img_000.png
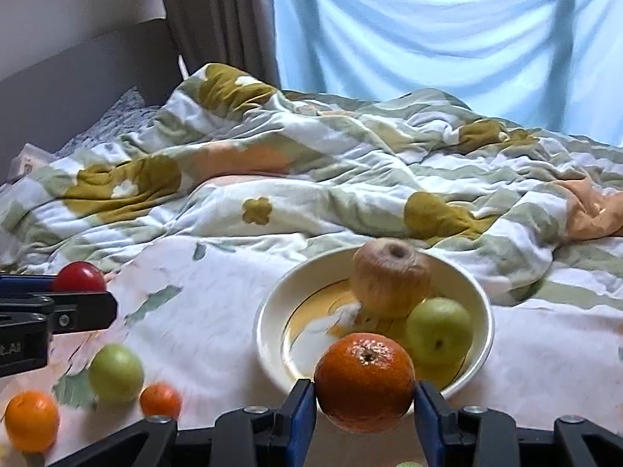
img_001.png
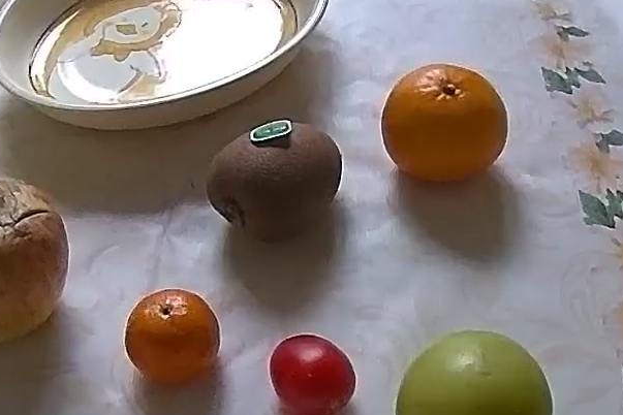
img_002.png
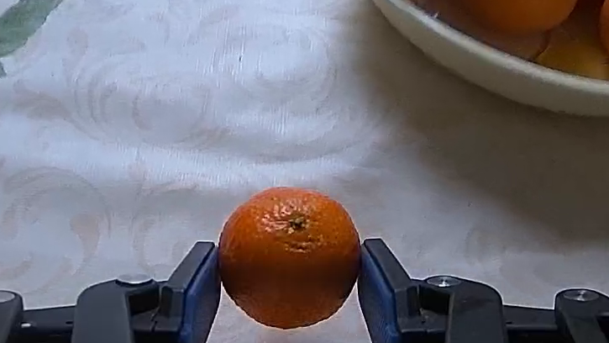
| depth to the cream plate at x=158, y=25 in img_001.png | 42.6 cm |
